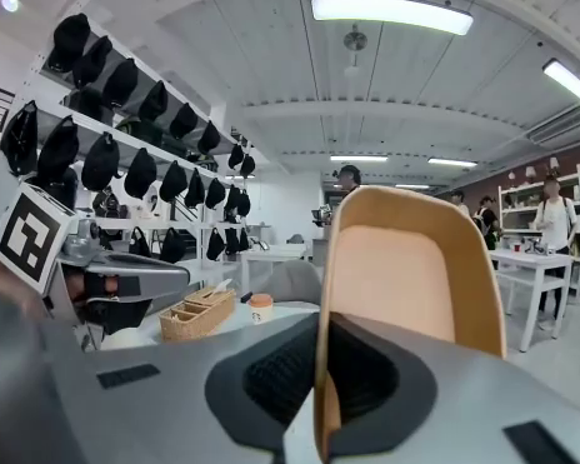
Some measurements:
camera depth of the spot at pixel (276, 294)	1.169 meters
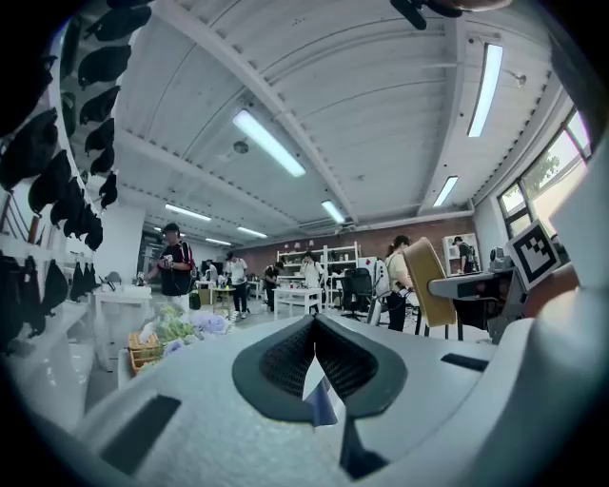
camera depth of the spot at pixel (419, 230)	3.624 meters
